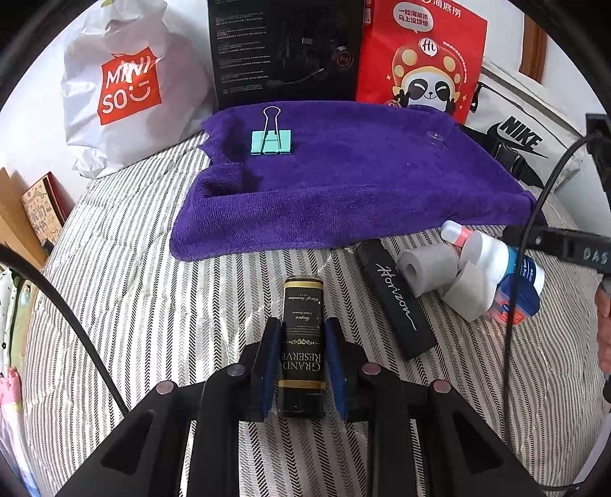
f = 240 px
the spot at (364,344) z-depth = 12 cm
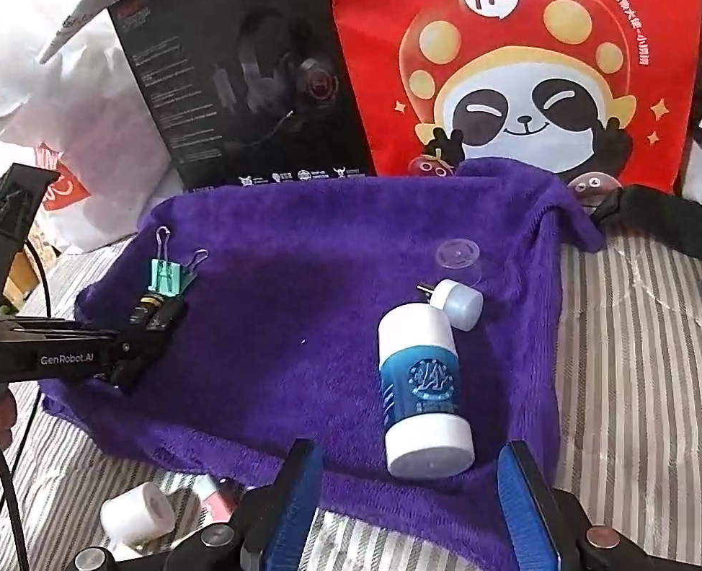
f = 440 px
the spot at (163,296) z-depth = 33 cm
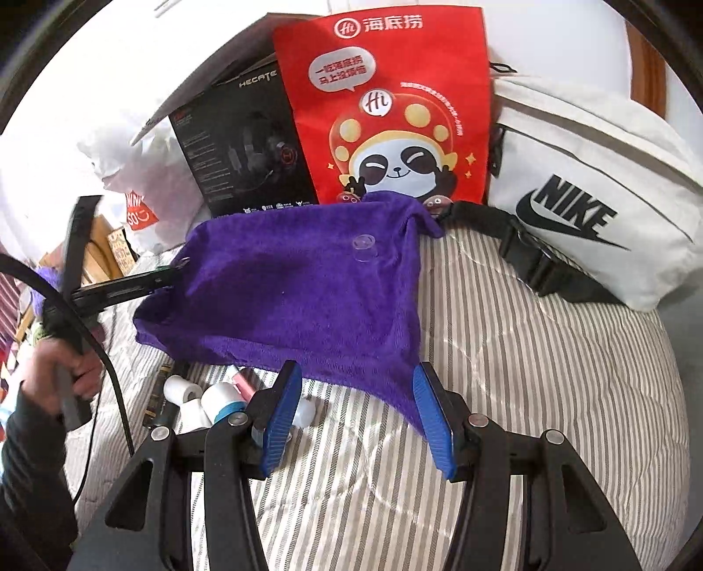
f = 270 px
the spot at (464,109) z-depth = 22 cm
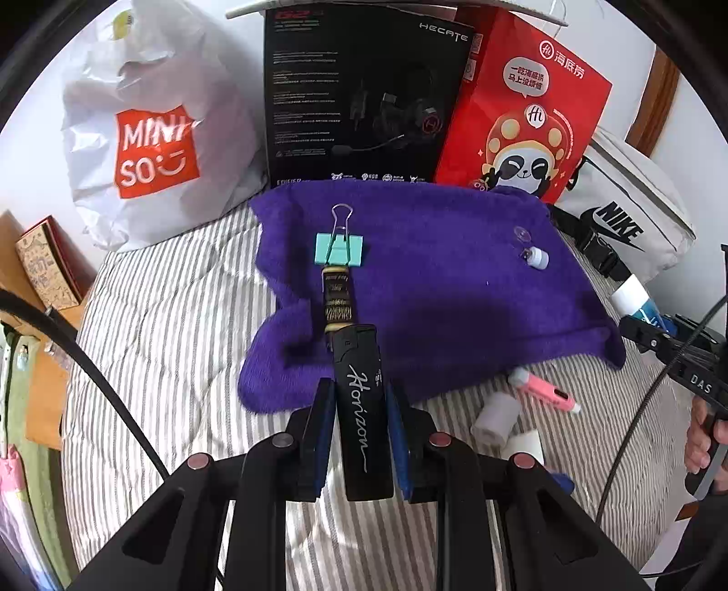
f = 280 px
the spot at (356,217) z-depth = 28 cm
